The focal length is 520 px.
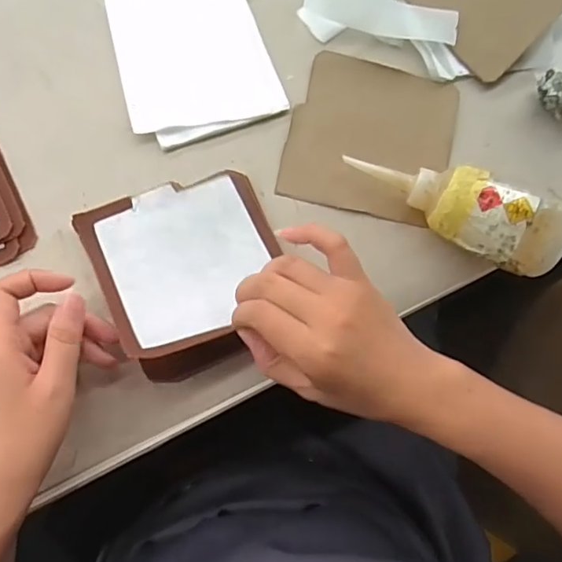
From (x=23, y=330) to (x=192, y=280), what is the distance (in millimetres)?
112

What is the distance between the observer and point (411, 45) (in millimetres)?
428

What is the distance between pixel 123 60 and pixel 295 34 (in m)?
0.137

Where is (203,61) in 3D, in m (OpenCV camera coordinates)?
(-0.060, -0.171, 0.409)

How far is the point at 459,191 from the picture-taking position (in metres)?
0.370

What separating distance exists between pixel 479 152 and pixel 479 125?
2.5cm

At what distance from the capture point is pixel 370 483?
0.477 m

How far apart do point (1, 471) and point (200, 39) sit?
1.086 feet

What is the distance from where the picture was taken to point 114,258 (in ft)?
1.222

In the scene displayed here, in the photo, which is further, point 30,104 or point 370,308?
point 30,104

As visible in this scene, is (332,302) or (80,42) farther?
(80,42)

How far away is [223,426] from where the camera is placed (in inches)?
18.66

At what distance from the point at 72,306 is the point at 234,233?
0.125 metres

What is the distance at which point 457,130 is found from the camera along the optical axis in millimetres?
431

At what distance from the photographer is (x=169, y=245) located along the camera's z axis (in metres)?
0.381

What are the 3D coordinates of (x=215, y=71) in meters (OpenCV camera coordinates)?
(-0.050, -0.163, 0.408)

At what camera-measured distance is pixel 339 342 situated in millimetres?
288

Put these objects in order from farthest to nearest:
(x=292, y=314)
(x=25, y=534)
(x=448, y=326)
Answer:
(x=448, y=326) → (x=25, y=534) → (x=292, y=314)

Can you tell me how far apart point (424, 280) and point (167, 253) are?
7.98 inches

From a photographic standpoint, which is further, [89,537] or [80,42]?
[89,537]

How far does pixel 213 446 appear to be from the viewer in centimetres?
47.1

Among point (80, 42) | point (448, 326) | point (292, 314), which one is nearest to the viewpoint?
point (292, 314)

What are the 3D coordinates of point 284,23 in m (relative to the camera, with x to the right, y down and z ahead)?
(0.003, -0.208, 0.422)
